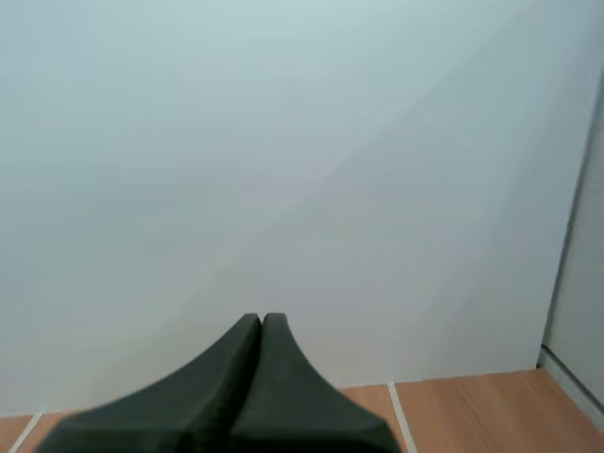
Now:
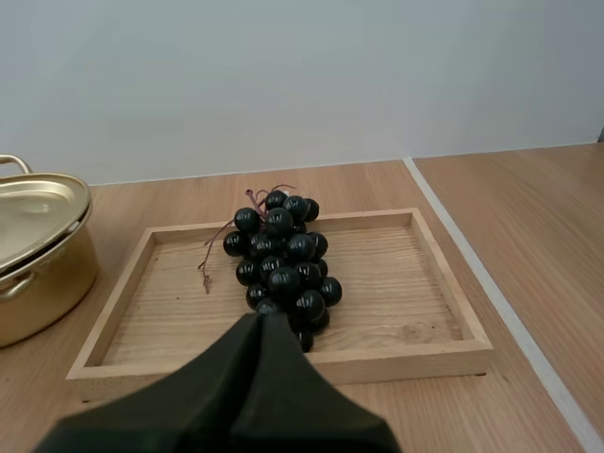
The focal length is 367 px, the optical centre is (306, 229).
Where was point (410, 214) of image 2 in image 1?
out of view
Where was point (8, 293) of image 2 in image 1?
out of view
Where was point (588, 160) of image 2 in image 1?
[526, 390]
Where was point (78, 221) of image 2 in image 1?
out of view
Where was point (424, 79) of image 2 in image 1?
[398, 334]
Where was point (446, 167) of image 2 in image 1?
[419, 394]
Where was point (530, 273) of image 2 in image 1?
out of view
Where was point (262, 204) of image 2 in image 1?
out of view
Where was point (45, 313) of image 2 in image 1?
out of view
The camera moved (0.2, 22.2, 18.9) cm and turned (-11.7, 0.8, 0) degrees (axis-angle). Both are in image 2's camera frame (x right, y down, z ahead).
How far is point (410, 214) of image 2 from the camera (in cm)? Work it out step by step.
Same point in image 1: out of view, so can't triangulate
Depth by eye ≈ 34.3 cm
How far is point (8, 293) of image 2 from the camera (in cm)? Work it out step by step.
Same point in image 1: out of view, so can't triangulate
Depth by eye ≈ 24.0 cm
